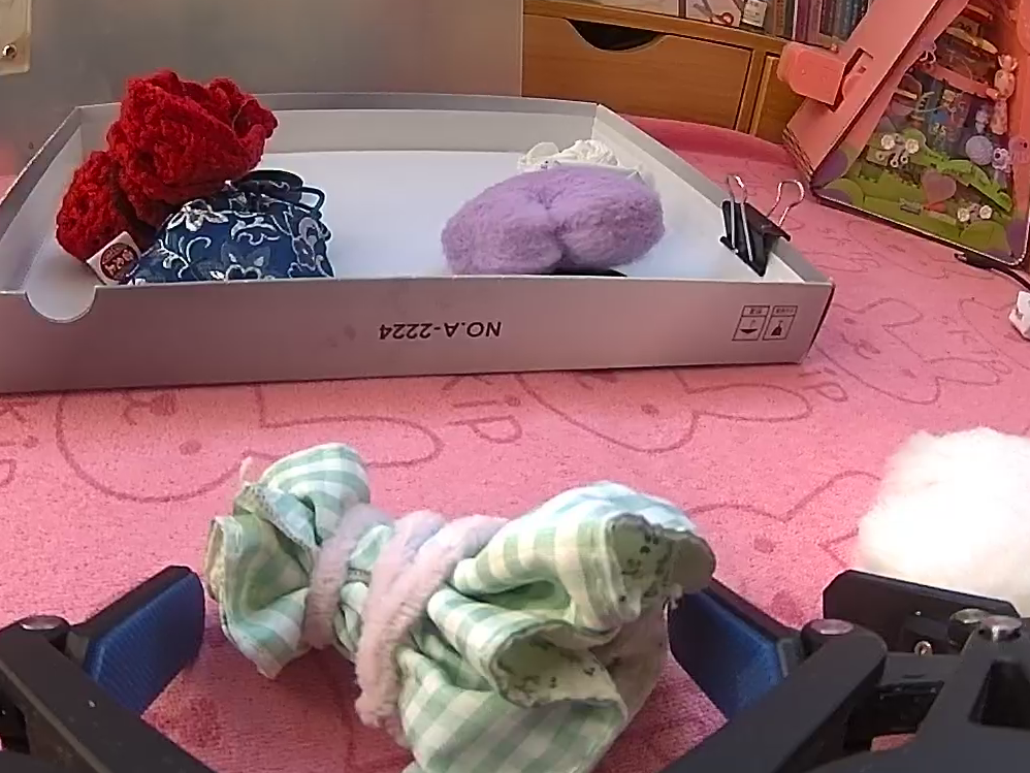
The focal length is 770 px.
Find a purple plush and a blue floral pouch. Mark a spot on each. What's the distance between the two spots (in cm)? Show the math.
Purple plush: at (550, 219), depth ≈ 25.8 cm
Blue floral pouch: at (258, 228), depth ≈ 23.9 cm
Gap across the image ≈ 9.6 cm
Depth gap = 25.8 − 23.9 = 1.9 cm
Straight-line distance = √(gap across the image² + depth gap²) = √(9.6² + 1.9²) = 9.8 cm
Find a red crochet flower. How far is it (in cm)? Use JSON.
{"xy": [178, 139], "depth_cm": 23.2}
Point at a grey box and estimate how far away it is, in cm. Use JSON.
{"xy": [395, 163], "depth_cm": 39.5}
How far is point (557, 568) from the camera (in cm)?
10.1
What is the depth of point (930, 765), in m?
0.058
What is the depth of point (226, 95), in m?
0.256
